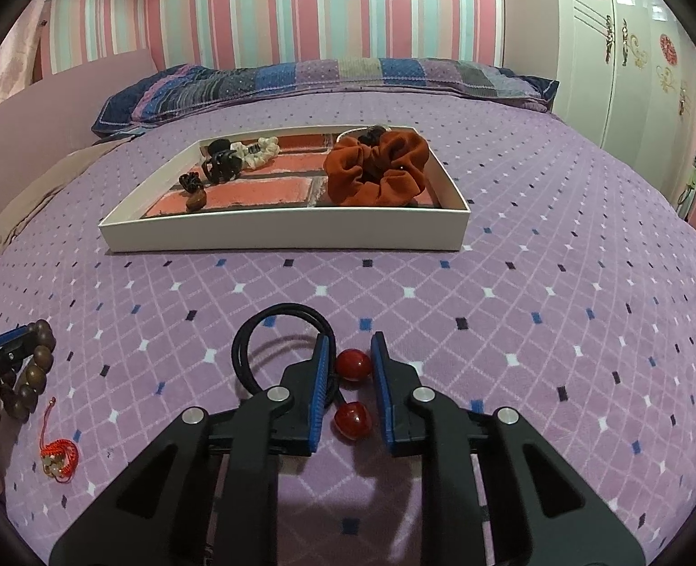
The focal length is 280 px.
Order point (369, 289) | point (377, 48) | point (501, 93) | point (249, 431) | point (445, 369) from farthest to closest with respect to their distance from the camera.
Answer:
1. point (377, 48)
2. point (501, 93)
3. point (369, 289)
4. point (445, 369)
5. point (249, 431)

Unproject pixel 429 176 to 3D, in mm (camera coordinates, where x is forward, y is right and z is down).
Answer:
(270, 87, -111)

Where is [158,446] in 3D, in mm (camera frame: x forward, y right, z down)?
(51, -49, 44)

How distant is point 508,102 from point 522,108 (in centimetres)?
7.7

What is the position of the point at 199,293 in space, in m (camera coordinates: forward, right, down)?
(0.166, -0.098, 0.007)

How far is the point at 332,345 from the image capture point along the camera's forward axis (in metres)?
0.126

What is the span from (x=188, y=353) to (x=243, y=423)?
92 millimetres

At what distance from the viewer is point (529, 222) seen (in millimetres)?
222

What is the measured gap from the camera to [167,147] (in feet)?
1.679

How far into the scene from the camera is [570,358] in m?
0.119

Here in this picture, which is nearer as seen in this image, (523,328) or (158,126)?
(523,328)

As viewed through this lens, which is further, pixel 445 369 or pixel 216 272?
pixel 216 272

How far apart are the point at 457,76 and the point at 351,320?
1.164m

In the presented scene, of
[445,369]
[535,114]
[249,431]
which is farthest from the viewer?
[535,114]

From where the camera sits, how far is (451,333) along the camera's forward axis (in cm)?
14.1

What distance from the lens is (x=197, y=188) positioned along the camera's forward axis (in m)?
0.273

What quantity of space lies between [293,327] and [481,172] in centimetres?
29.8

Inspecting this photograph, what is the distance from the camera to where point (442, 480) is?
0.048m

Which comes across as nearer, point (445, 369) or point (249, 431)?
point (249, 431)

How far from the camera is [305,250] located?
7.66 inches

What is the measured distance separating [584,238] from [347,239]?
240 millimetres

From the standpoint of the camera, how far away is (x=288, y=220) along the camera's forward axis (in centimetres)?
18.1

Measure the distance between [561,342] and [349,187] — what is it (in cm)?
19.7
